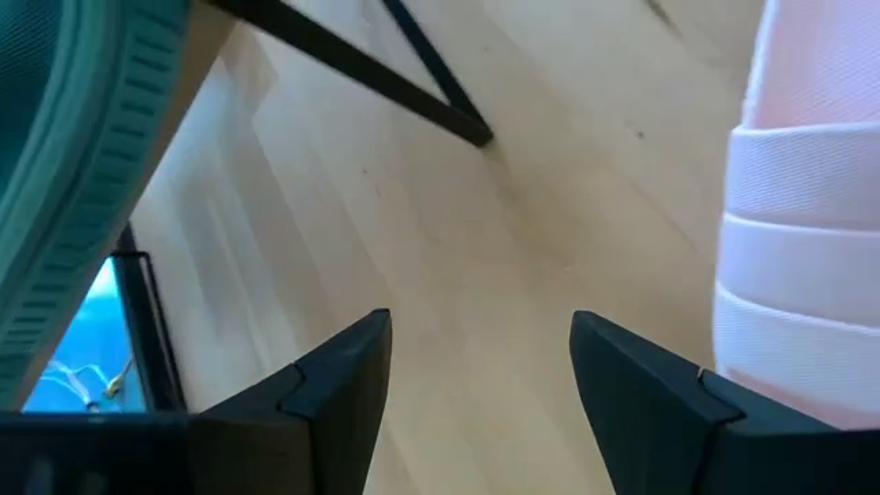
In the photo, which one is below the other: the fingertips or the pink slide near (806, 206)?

The fingertips

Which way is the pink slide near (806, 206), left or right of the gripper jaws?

Right

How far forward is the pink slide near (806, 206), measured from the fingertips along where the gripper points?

0.5 inches

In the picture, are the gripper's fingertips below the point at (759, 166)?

Yes

